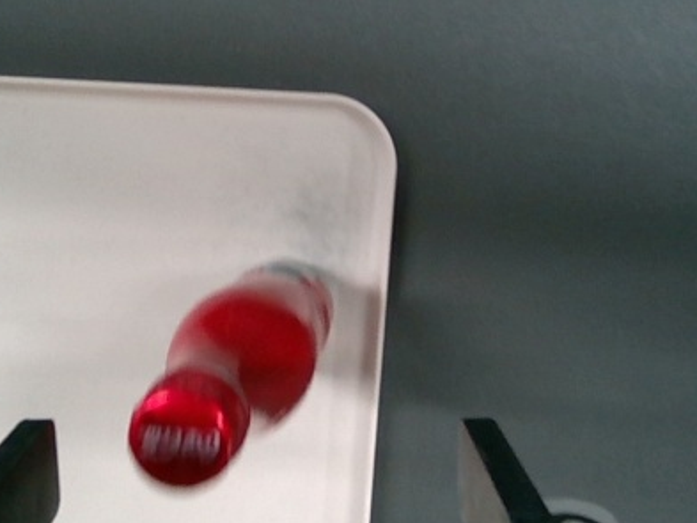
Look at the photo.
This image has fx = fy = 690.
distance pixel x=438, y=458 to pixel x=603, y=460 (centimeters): 8.0
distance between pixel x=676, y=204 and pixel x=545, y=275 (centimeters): 7.2
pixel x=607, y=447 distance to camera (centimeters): 35.5
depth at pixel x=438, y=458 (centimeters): 35.7
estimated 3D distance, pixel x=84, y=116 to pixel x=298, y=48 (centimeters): 11.7
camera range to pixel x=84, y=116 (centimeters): 34.1
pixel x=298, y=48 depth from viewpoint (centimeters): 33.7
